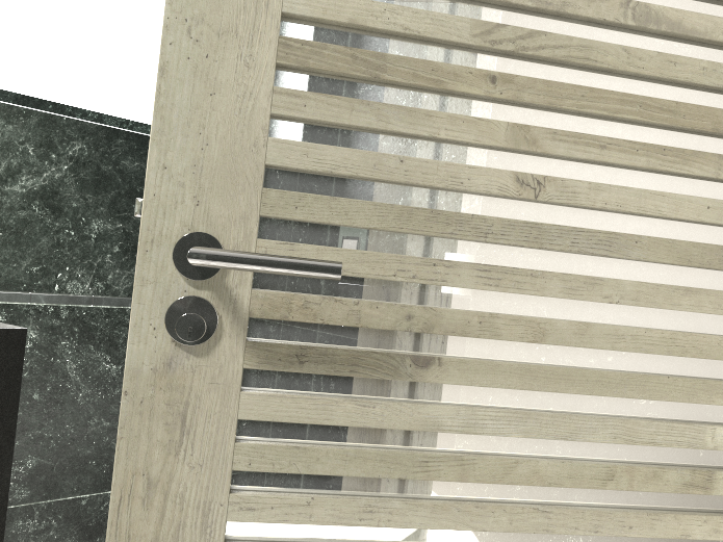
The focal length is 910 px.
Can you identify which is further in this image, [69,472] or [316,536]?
[69,472]

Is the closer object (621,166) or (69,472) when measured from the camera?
(621,166)

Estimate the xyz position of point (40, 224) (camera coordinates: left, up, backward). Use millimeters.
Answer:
(814, 120, -2493)

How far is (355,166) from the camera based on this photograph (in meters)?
1.21

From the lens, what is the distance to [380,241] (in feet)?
4.05

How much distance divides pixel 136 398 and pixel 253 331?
0.16 metres

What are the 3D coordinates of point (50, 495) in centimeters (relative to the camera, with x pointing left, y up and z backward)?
(82, -60, -258)

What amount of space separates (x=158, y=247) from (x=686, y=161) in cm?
73

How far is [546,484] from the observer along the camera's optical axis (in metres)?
1.24

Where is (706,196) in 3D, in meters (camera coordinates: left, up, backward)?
(-0.50, 0.11, -1.28)

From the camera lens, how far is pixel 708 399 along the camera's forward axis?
1258 millimetres

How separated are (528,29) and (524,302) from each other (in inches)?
14.8

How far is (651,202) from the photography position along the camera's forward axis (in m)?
1.25

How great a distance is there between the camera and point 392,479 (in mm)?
1239

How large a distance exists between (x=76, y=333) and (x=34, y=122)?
564mm

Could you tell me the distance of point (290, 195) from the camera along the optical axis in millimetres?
1203

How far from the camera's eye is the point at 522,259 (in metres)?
1.25

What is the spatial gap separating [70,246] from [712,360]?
1.82 meters

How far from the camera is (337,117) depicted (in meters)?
1.21

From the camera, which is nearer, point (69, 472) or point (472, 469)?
point (472, 469)

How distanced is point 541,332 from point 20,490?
1.77 m
